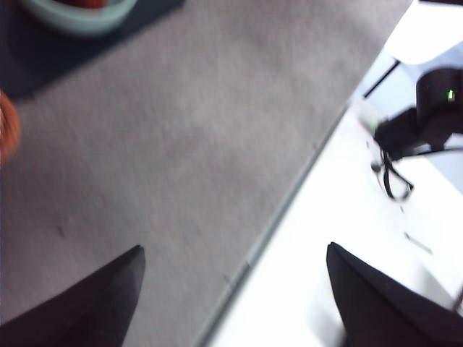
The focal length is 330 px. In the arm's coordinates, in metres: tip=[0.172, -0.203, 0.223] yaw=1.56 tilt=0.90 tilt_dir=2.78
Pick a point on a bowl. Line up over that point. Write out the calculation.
Bowl: at (79, 22)
Where the gripper would land: (148, 304)
Error right in the image ≈ -0.101 m
Error up in the image ≈ 0.241 m
Image right, in the arm's axes = (cos(yaw), sin(yaw)) = (cos(1.56), sin(1.56)) = (0.011, 1.000)
Image up, in the arm's axes = (-sin(yaw), cos(yaw)) = (-1.000, 0.011)
Move = error right × image right + error up × image up = -0.101 × (0.011, 1.000) + 0.241 × (-1.000, 0.011) = (-0.242, -0.098) m
New position = tip + move = (0.172, -0.203) + (-0.242, -0.098) = (-0.070, -0.301) m
Length of the move = √((-0.242)² + (-0.098)²) = 0.261 m
Lined up before the move (within 0.02 m)? 0.261 ≥ 0.02, so no
